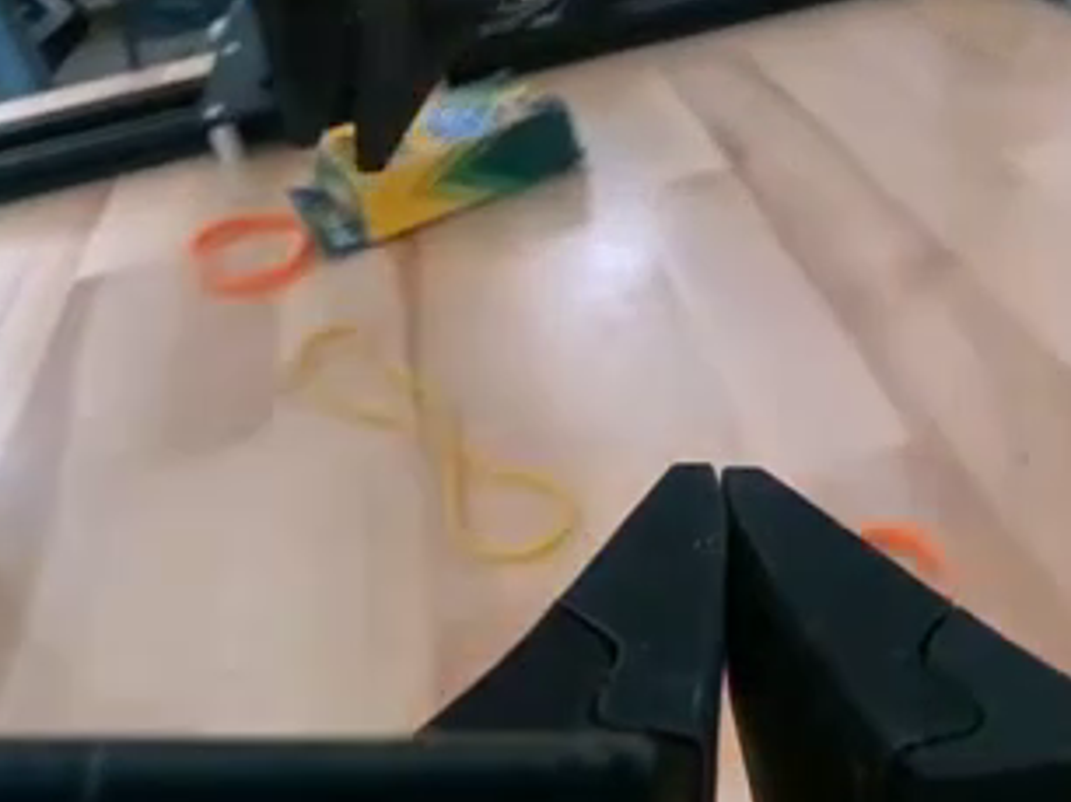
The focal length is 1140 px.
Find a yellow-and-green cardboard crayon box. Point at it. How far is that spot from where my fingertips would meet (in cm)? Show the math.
Where the fingertips would meet: pixel (723, 527), depth ~ 11.0 cm
Yellow-and-green cardboard crayon box: pixel (488, 145), depth ~ 46.7 cm
Ahead = object depth - fingertip depth = 46.7 - 11.0 = 35.7 cm
Right of the fingertips ~ -6.4 cm
Down from the fingertips ~ -9.5 cm
Distance = sqrt(ahead**2 + right**2 + down**2) = sqrt(35.7**2 + (-6.4)**2 + (-9.5)**2) = 37.5 cm
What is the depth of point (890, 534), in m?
0.276
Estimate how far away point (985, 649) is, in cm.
6.8
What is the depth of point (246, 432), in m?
0.362
